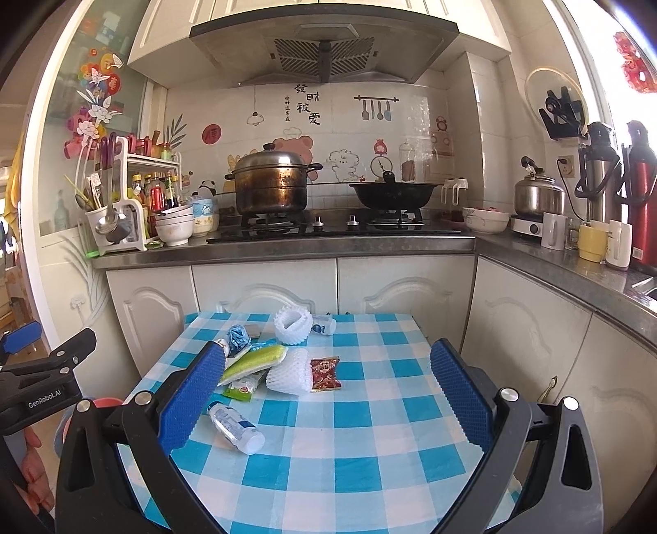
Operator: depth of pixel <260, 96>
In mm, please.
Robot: 955 mm.
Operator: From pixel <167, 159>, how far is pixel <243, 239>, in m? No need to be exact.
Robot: 0.64 m.
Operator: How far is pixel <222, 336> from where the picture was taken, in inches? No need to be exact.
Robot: 22 in.
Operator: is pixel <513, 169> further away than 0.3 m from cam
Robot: Yes.
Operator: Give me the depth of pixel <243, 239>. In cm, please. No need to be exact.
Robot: 62 cm.
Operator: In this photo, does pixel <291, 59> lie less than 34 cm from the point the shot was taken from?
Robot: No.
